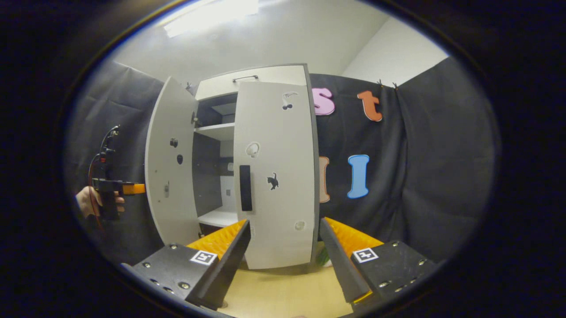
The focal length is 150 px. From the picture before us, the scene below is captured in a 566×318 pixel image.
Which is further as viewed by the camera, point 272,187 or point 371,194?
point 371,194

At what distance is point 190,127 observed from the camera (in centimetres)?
47.5

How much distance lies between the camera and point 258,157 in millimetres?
414

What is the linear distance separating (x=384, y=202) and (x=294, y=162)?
2.802ft

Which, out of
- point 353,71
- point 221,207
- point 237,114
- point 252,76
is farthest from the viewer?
point 353,71

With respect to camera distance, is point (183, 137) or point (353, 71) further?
point (353, 71)

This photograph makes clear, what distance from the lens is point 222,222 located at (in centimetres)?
51.9

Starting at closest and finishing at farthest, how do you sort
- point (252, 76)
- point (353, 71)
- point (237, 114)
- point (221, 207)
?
point (237, 114)
point (252, 76)
point (221, 207)
point (353, 71)

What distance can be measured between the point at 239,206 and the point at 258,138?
243 millimetres

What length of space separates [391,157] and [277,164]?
87.1cm

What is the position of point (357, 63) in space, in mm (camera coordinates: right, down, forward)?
(1120, -1709, 1456)

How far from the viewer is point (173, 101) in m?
0.341

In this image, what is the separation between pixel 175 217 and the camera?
34.9 cm

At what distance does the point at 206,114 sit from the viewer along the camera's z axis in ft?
1.923

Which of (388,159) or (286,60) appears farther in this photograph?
(286,60)

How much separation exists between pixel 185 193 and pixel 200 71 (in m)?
2.366

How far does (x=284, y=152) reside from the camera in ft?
1.473

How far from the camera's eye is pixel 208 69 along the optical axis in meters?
1.577

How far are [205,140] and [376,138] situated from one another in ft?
3.444

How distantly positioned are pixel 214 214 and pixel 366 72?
2297 millimetres

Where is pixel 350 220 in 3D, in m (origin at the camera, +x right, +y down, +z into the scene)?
(0.467, 0.464, 0.842)

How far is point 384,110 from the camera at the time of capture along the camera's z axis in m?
0.823

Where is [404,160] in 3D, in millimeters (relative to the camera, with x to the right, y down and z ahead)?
(905, -11, 788)
